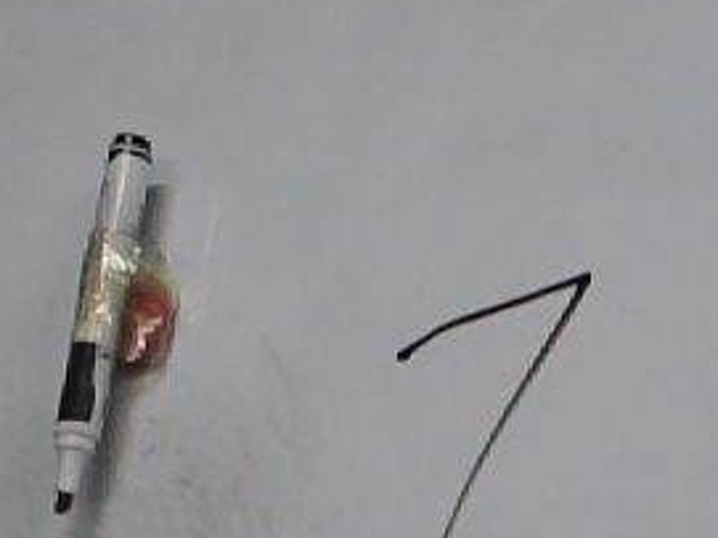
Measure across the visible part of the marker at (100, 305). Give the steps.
Real size ≈ 13.4 cm
Endpoints: (55, 512), (138, 137)
Size in pixels = √((138 - 55)² + (512 - 137)²) = 384 px
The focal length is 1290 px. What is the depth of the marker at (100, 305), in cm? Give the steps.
Depth = focal length × real size / size in pixels = 1290 × 13.4 / 384 = 45.0 cm
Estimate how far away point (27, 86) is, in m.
0.530
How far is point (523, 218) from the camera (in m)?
0.411
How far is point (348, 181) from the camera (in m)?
0.445
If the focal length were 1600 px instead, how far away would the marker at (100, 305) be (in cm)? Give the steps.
Depth = focal length × real size / size in pixels = 1600 × 13.4 / 384 = 55.8 cm
